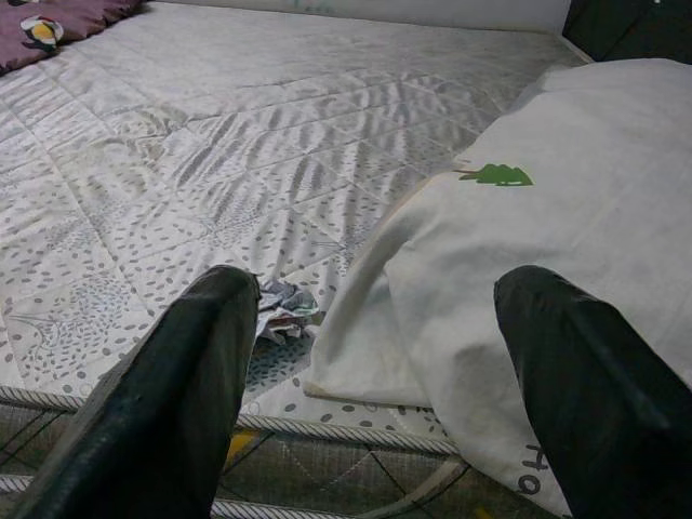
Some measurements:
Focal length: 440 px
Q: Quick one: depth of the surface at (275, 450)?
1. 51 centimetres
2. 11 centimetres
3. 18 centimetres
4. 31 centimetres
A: 4.
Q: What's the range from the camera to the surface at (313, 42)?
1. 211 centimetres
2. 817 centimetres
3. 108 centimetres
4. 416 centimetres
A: 3.
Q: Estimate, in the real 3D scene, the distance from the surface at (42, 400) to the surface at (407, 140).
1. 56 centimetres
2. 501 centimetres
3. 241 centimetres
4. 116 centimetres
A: 1.
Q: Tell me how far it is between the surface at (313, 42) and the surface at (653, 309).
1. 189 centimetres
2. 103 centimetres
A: 2.
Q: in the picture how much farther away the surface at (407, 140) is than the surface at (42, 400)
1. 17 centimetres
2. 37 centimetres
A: 2.
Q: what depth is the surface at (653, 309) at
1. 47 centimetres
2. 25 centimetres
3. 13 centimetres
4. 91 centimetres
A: 2.
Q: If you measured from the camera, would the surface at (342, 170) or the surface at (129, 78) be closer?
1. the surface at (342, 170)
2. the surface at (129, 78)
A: 1.
